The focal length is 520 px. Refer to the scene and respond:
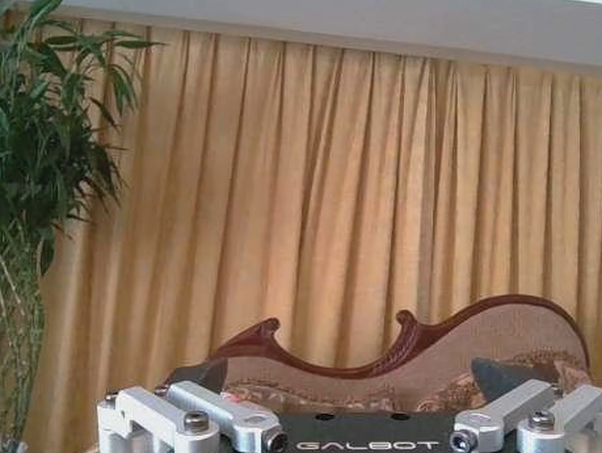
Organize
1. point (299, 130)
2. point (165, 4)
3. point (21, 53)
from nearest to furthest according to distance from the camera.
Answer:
point (21, 53) < point (165, 4) < point (299, 130)

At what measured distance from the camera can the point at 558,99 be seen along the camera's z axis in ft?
9.46

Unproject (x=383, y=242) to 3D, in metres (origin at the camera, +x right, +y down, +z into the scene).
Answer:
(0.436, 0.084, 2.703)

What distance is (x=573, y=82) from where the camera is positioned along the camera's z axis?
9.494 ft

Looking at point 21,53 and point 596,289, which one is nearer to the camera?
point 21,53

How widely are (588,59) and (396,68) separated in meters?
0.97

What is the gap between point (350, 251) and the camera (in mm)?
2734

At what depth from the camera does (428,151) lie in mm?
2790

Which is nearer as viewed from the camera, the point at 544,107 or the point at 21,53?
the point at 21,53

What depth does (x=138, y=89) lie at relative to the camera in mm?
2776

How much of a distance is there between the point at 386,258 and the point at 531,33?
126.8cm

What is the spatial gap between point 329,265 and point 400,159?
69.3 cm

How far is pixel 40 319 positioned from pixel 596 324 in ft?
9.00

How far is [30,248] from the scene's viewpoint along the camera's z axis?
2054 millimetres

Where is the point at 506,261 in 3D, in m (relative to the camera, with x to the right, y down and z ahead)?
(1.119, 0.192, 2.749)

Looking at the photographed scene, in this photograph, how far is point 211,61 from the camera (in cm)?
282.8

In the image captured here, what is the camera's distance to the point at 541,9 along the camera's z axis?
2.16 metres

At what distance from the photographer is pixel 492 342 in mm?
2083

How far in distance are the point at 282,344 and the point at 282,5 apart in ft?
5.26

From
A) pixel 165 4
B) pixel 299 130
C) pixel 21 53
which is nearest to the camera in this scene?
pixel 21 53

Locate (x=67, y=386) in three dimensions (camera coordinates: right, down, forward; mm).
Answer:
(-1151, 792, 2566)

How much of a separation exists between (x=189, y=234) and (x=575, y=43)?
2106mm

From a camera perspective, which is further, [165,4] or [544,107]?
[544,107]
